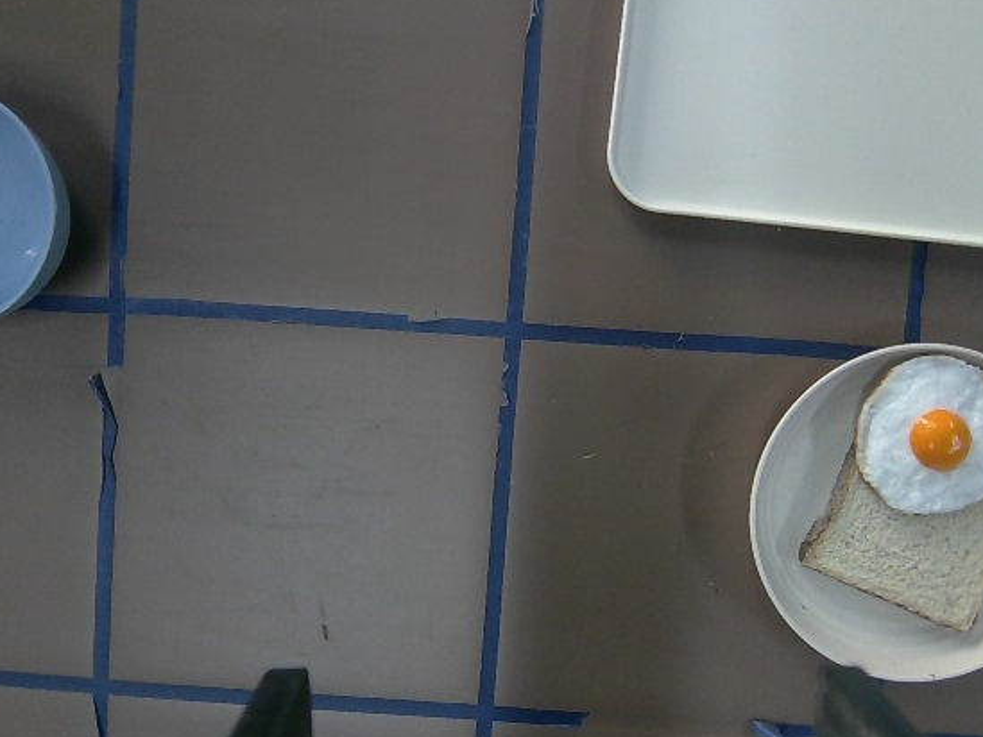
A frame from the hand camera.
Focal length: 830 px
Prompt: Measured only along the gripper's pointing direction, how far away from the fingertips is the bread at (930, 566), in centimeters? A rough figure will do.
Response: approx. 32cm

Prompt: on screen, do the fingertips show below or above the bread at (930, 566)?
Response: below

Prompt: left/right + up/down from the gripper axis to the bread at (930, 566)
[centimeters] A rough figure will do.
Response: right by 25cm, then down by 8cm

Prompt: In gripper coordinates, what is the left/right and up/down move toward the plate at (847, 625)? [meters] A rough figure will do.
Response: right by 0.20m, then down by 0.12m

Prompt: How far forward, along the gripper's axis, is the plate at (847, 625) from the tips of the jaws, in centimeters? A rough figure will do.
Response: approx. 33cm

